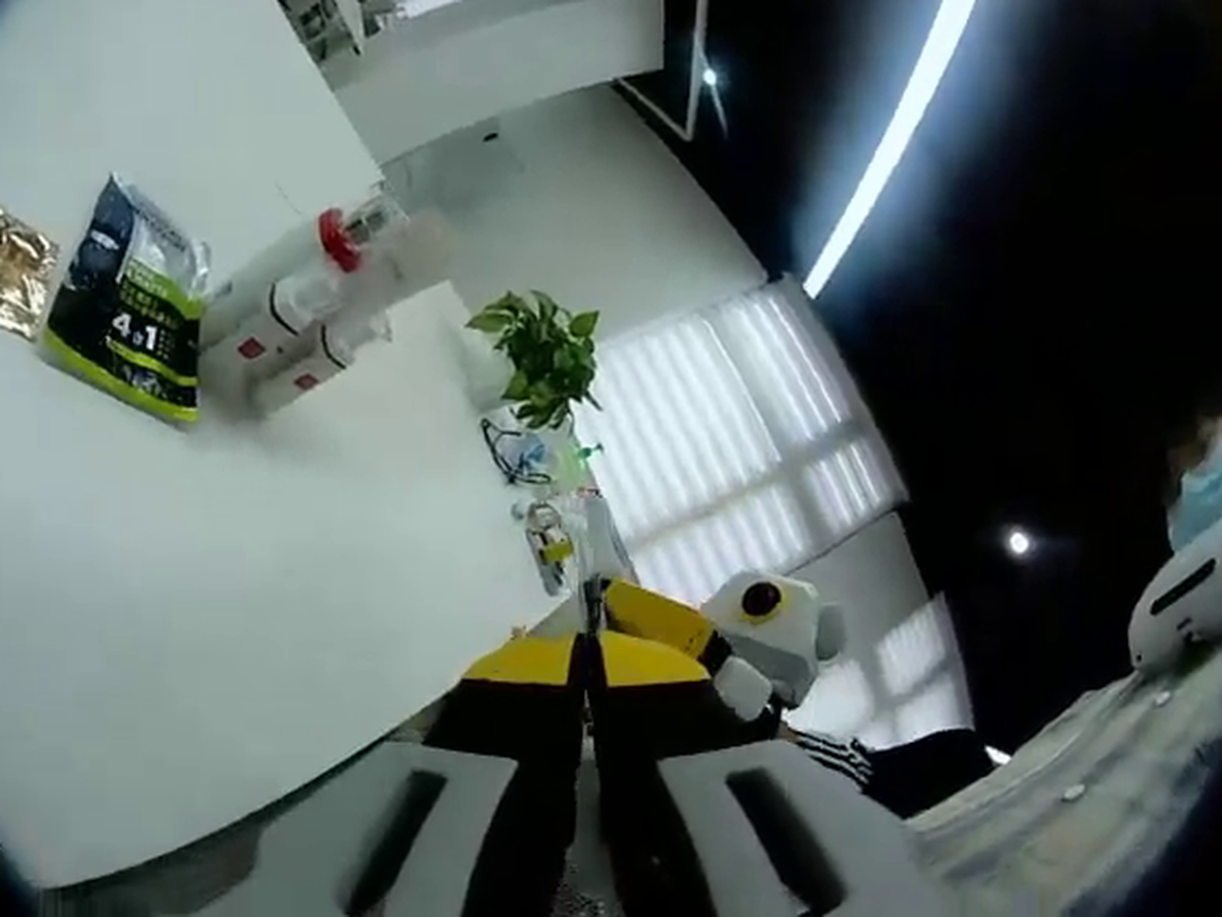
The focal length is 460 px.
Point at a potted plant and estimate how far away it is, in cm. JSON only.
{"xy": [544, 339], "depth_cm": 111.6}
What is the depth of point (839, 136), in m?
1.87
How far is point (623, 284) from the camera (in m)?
2.86
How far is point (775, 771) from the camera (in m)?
0.05
